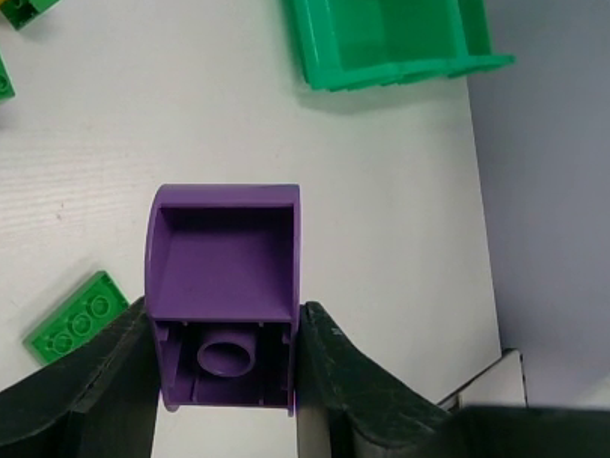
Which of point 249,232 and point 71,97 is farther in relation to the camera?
point 71,97

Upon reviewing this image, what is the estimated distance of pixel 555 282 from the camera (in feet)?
2.624

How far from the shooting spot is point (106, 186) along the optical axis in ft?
1.196

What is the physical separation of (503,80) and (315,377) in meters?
0.783

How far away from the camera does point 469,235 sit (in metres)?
0.752

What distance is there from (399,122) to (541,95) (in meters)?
0.244

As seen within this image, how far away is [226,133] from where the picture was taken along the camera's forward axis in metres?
0.450

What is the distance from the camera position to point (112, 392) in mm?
88

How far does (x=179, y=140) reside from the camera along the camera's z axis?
0.413 meters

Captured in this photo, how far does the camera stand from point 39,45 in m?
0.338

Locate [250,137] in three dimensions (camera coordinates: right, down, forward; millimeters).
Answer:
(-44, -72, 469)

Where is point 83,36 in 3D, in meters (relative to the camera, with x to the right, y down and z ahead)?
(-0.139, -0.121, 0.361)

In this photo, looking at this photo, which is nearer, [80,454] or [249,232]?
[80,454]

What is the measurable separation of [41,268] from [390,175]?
1.281 ft

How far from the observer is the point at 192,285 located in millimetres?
125

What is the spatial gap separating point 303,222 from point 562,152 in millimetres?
425

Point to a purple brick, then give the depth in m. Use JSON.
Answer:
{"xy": [220, 282], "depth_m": 0.126}

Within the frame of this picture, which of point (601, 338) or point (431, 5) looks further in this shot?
point (601, 338)
